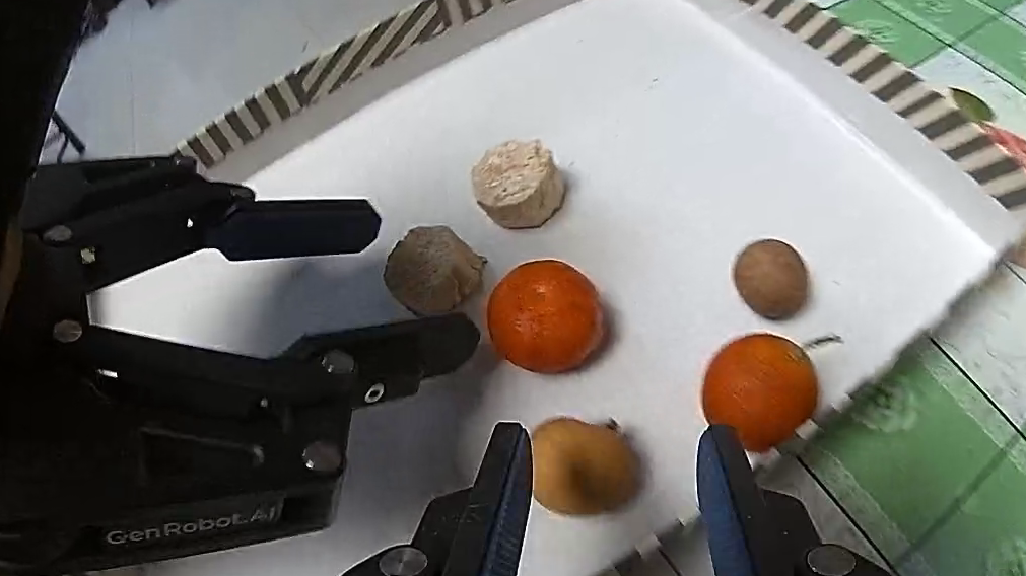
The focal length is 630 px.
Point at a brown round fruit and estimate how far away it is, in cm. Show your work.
Location: (770, 272)
Edges: (733, 279), (808, 279)
Apparent size = 808 - 733 = 75 px
Real size ≈ 2.2 cm
Depth = focal length * real size / apparent size = 630 * 2.2 / 75 = 18.5 cm
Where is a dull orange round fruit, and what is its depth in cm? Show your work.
Location: (545, 317)
Edges: (486, 316), (602, 316)
Apparent size = 602 - 486 = 116 px
Real size ≈ 3.3 cm
Depth = focal length * real size / apparent size = 630 * 3.3 / 116 = 17.9 cm
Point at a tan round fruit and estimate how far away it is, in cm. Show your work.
Location: (585, 469)
Edges: (585, 422), (585, 515)
Apparent size = 515 - 422 = 93 px
Real size ≈ 2.4 cm
Depth = focal length * real size / apparent size = 630 * 2.4 / 93 = 16.3 cm
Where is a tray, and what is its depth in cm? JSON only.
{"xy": [708, 112], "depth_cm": 23.7}
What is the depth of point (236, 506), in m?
0.091
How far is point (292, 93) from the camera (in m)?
0.232
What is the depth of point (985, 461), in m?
0.155
